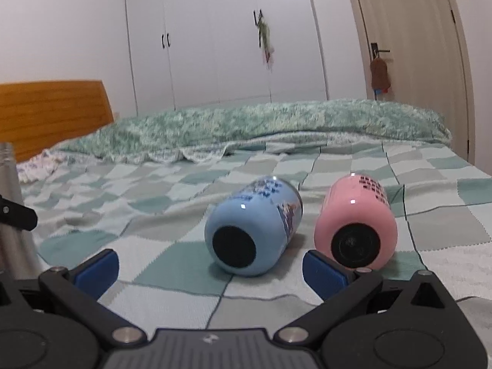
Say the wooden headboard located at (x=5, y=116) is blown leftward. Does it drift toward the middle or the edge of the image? the edge
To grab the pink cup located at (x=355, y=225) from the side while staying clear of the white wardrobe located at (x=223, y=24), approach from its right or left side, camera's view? right
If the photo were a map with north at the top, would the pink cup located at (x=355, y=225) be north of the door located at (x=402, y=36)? no
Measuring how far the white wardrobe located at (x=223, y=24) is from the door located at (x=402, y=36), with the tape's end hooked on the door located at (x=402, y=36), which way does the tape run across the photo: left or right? left
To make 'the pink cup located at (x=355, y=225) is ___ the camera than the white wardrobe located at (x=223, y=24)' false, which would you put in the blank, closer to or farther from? farther from
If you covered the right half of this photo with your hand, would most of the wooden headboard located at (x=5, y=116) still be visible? yes
